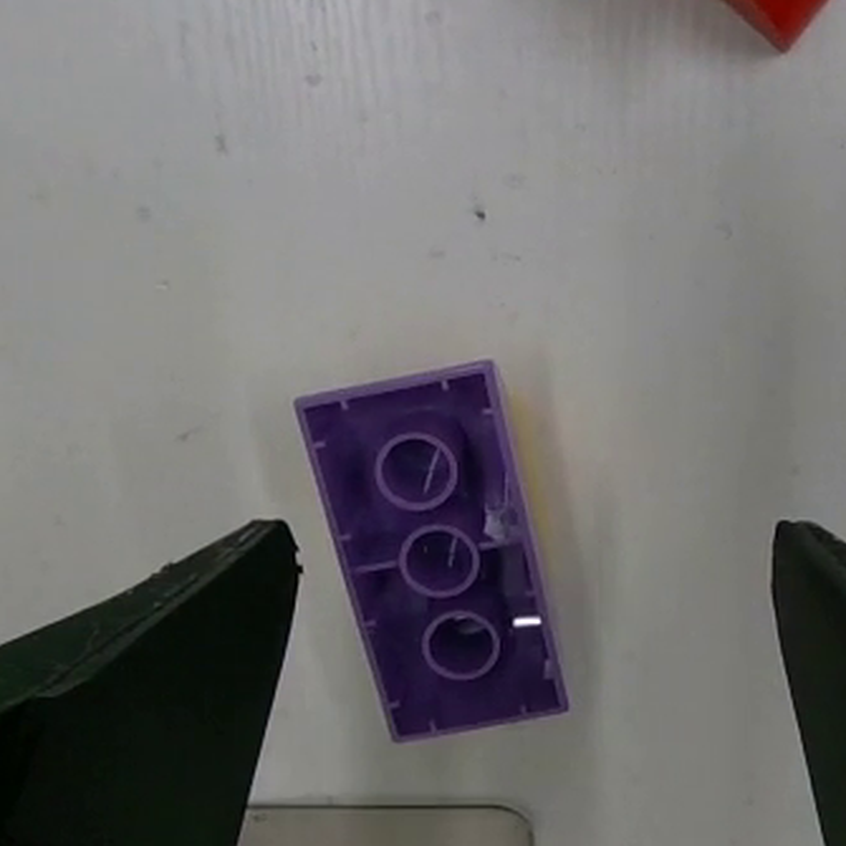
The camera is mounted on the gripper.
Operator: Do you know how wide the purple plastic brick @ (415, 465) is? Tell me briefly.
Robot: 3.1 cm or so.
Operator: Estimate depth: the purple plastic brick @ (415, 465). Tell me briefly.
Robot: 15.8 cm from the camera.
